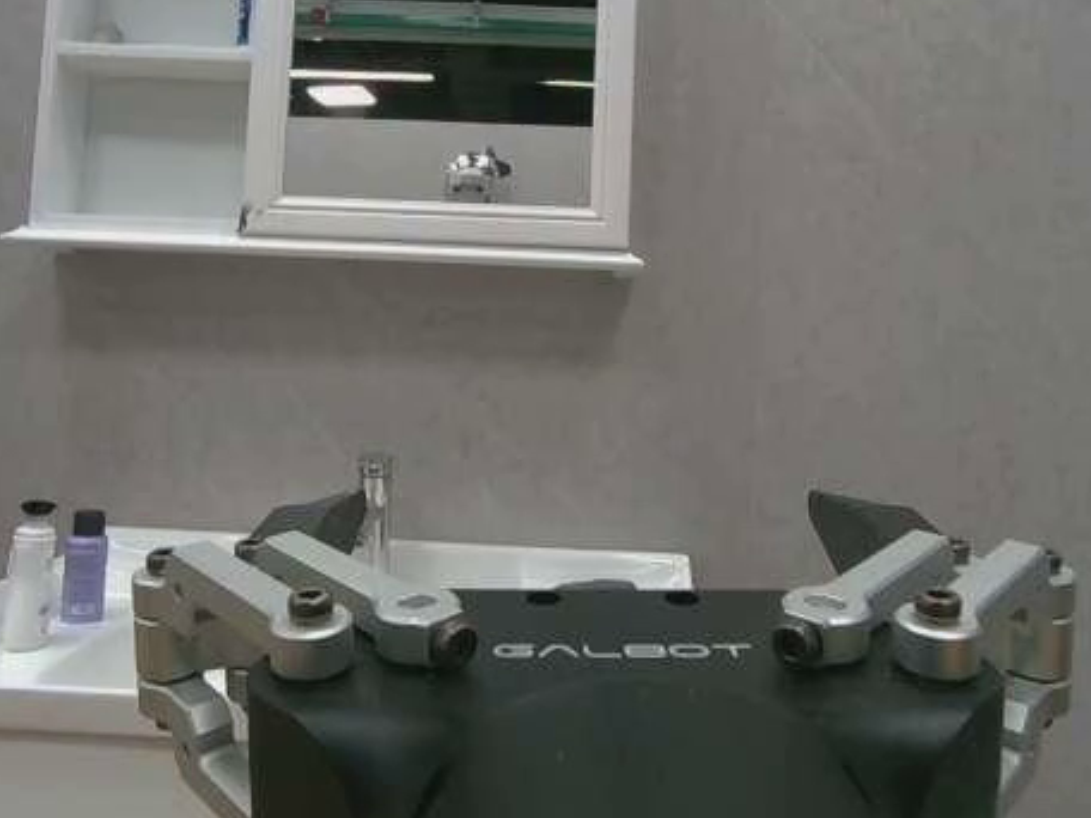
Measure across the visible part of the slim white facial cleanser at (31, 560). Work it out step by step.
True size ~ 15.0 cm
Opposite edges: (24, 648), (36, 500)
Size in pixels = sqrt((36 - 24)**2 + (648 - 500)**2) = 148 px
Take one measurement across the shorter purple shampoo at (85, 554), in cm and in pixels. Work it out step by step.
True size ~ 12.0 cm
Opposite edges: (83, 623), (87, 511)
Size in pixels = sqrt((87 - 83)**2 + (623 - 511)**2) = 112 px
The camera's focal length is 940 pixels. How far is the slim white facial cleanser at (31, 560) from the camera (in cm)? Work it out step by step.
Distance = focal length * true size / size in pixels = 940 * 15.0 / 148 = 95.3 cm
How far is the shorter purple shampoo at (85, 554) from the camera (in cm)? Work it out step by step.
Distance = focal length * true size / size in pixels = 940 * 12.0 / 112 = 100.7 cm
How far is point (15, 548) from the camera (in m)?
0.918
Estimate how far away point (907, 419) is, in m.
1.191
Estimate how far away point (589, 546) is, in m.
1.195
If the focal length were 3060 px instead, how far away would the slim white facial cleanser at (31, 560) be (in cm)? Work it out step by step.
Distance = focal length * true size / size in pixels = 3060 * 15.0 / 148 = 310.1 cm
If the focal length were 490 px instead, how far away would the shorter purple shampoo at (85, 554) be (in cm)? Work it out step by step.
Distance = focal length * true size / size in pixels = 490 * 12.0 / 112 = 52.5 cm
